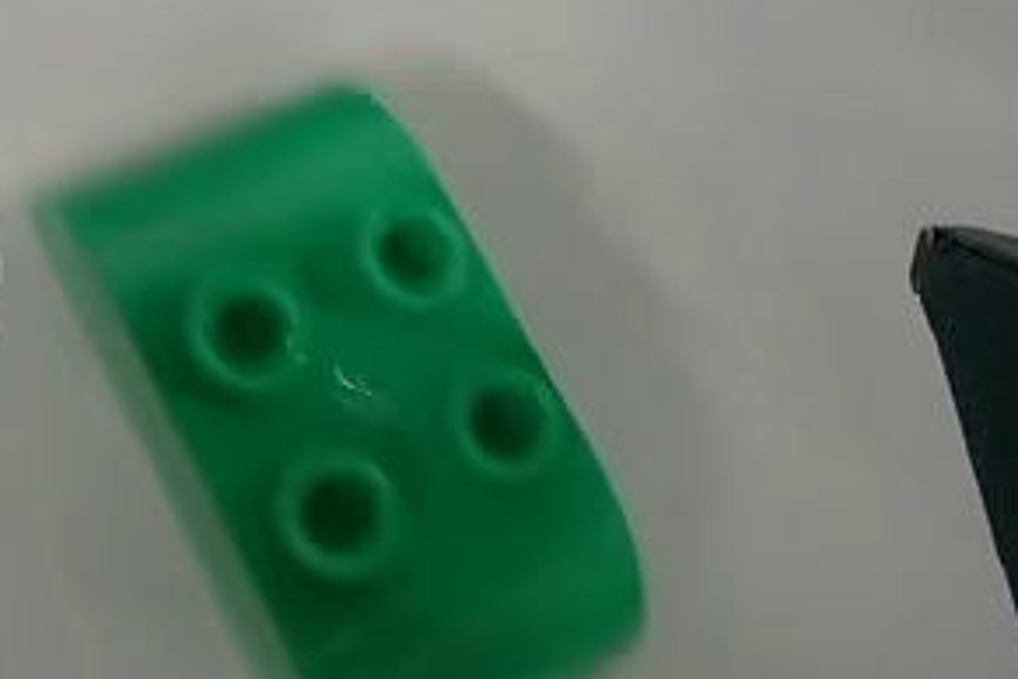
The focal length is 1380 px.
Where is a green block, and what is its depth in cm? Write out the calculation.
Pixel: (390, 484)
Opposite edges: (185, 517), (534, 346)
Apparent size = √((534 − 185)² + (517 − 346)²) = 389 px
True size ≈ 3.6 cm
Depth = focal length × true size / apparent size = 1380 × 3.6 / 389 = 12.8 cm
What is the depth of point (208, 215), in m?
0.132
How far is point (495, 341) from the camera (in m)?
0.129
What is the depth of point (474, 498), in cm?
12.3
